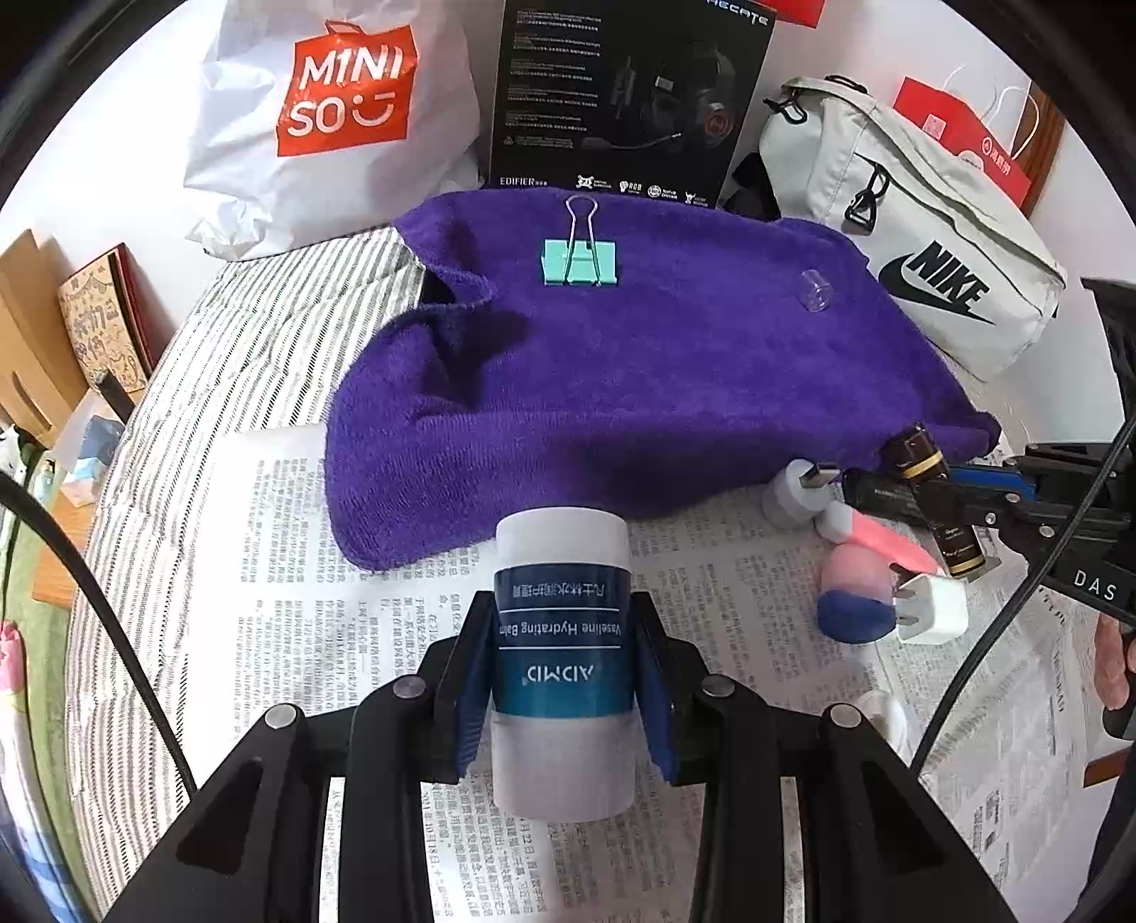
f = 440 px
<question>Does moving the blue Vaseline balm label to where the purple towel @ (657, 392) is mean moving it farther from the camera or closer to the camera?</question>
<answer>farther</answer>
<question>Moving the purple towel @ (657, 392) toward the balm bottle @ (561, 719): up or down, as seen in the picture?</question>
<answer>down</answer>
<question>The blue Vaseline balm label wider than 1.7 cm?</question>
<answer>yes</answer>
